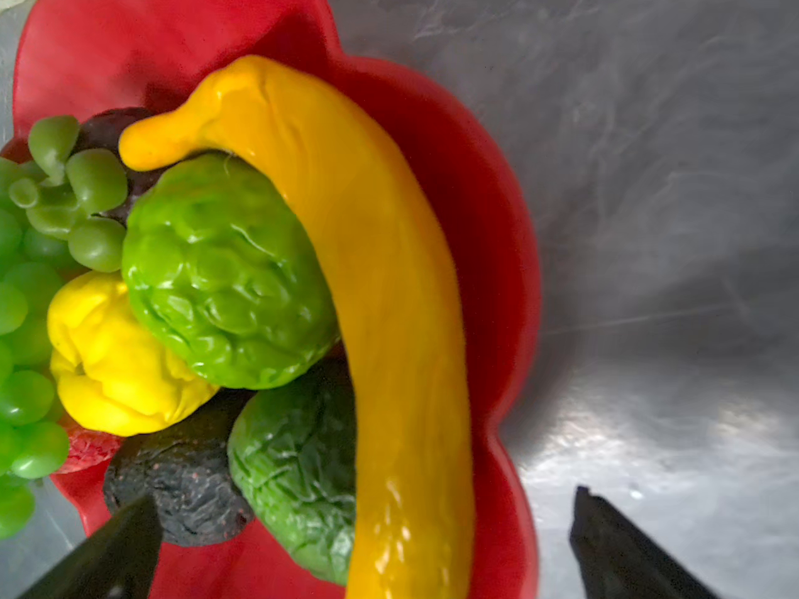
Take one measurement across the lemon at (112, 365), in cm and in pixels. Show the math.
Physical size ≈ 5.1 cm
Opposite edges: (54, 298), (166, 427)
Size in the image = √((166 - 54)² + (427 - 298)²) = 171 px
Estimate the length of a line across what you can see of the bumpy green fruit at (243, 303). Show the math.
Physical size ≈ 6.2 cm
Opposite edges: (156, 183), (296, 377)
Size in the image = √((296 - 156)² + (377 - 183)²) = 239 px
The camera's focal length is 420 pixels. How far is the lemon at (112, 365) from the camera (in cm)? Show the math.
Distance from the camera = focal length · physical size / size in the image = 420 · 5.1 / 171 = 12.5 cm
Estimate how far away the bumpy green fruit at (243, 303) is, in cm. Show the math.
Distance from the camera = focal length · physical size / size in the image = 420 · 6.2 / 239 = 10.9 cm
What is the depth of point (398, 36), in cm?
14.1
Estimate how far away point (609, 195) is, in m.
0.12
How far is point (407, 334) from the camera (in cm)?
8.5
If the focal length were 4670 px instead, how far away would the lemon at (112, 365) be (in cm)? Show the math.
Distance from the camera = focal length · physical size / size in the image = 4670 · 5.1 / 171 = 139.3 cm
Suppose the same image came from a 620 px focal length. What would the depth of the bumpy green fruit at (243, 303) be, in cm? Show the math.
Distance from the camera = focal length · physical size / size in the image = 620 · 6.2 / 239 = 16.1 cm
